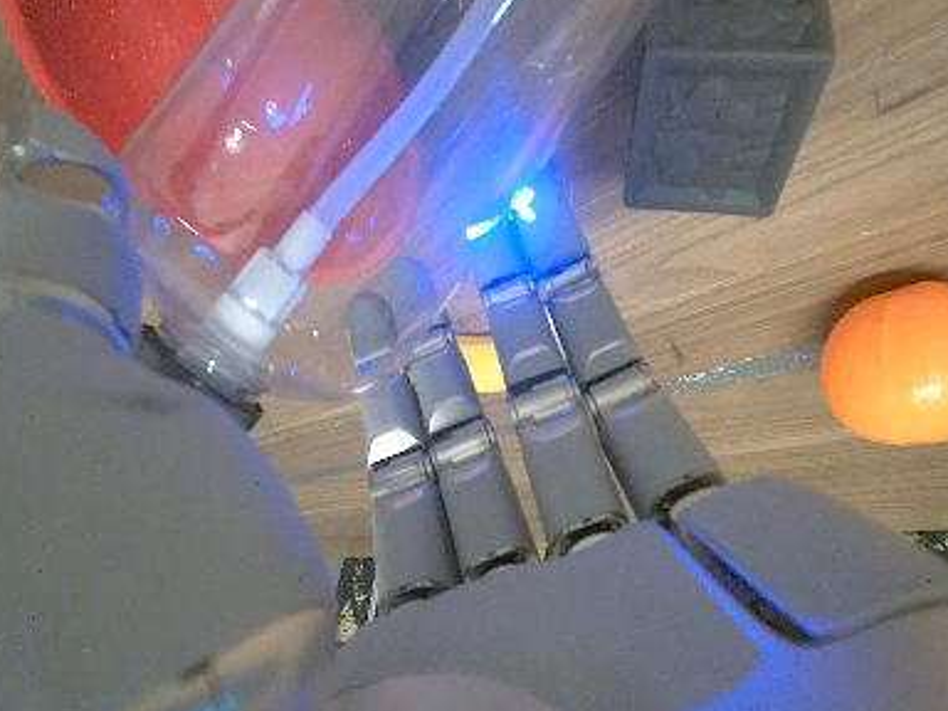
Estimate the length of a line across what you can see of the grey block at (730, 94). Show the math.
Actual size: about 5.3 cm
Edge pixels: (640, 81), (813, 106)
Size in pixels = sqrt((813 - 640)^2 + (106 - 81)^2) = 175 px
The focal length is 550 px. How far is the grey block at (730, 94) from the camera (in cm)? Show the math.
Depth = focal length * actual size / size in pixels = 550 * 5.3 / 175 = 16.7 cm
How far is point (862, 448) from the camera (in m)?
0.399
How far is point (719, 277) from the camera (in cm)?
30.1
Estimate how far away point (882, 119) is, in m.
0.219
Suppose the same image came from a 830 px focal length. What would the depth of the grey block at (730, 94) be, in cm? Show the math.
Depth = focal length * actual size / size in pixels = 830 * 5.3 / 175 = 25.1 cm
